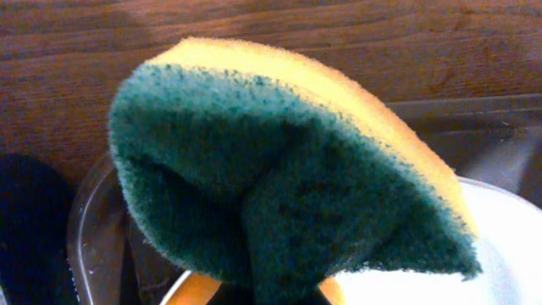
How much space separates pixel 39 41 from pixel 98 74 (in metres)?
0.020

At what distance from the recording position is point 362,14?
0.097m

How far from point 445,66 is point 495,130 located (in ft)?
0.117

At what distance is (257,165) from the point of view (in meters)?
0.062

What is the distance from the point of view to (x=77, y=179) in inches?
4.00

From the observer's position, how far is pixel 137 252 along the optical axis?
0.364 feet

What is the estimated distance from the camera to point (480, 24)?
0.102 metres

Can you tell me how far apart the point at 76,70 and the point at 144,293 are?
0.300 feet

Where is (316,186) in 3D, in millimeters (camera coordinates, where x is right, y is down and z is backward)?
(9, 7, -58)

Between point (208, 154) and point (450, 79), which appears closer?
point (208, 154)

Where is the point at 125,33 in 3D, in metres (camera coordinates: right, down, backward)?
(-0.049, -0.040, -0.092)

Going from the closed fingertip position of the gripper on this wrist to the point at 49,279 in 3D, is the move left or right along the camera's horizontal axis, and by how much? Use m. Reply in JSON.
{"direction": "left", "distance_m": 0.070}

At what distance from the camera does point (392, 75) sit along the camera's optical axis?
10.2 centimetres

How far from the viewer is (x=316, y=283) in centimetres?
6.6

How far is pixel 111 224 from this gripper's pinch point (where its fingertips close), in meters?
0.062

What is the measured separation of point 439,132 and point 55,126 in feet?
0.472

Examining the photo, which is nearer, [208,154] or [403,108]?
[208,154]

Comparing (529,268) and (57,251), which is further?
(529,268)

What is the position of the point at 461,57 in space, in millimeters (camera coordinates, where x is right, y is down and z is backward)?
(72, -36, -103)

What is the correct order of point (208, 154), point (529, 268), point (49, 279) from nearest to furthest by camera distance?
point (208, 154) → point (49, 279) → point (529, 268)

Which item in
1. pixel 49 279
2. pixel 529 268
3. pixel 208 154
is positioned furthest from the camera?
pixel 529 268

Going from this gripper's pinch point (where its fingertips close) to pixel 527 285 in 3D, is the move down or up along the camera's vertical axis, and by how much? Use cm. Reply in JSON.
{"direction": "down", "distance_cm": 2.8}

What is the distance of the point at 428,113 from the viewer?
0.106m

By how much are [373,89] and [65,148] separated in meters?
0.114

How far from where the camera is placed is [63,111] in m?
0.096

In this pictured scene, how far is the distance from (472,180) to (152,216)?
4.88 inches

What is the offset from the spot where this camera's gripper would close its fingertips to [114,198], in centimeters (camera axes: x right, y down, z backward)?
(-5.8, -1.6, -0.8)
